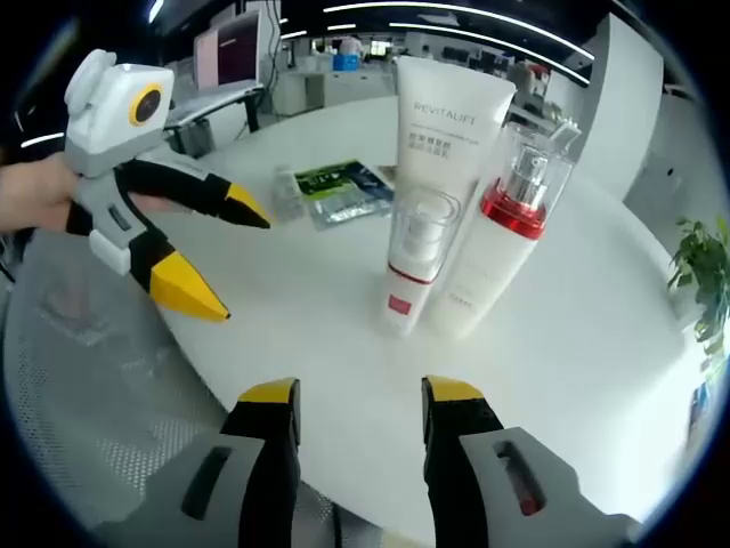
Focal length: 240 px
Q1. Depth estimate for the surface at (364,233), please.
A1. Looks like 0.275 meters.

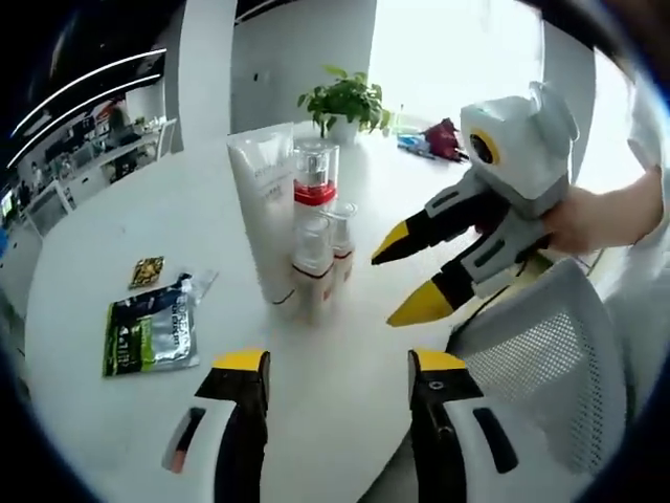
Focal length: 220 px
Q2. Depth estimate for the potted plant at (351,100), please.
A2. Looks like 0.734 meters.

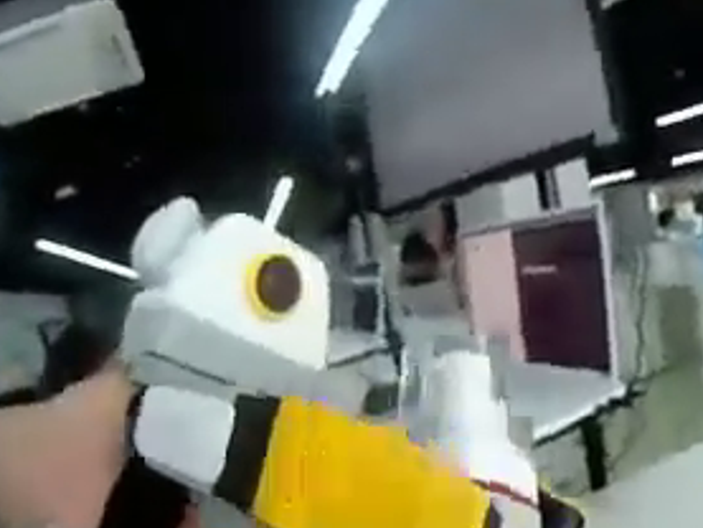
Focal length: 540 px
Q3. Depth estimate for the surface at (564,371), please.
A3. Looks like 0.704 meters.

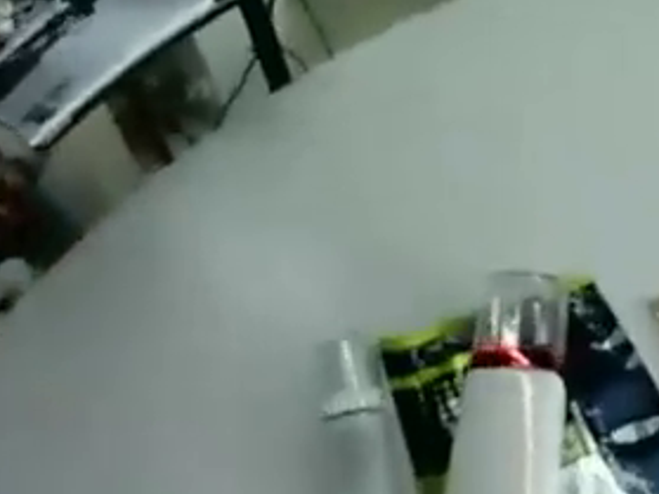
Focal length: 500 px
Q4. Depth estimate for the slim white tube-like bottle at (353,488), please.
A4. Looks like 0.180 meters.

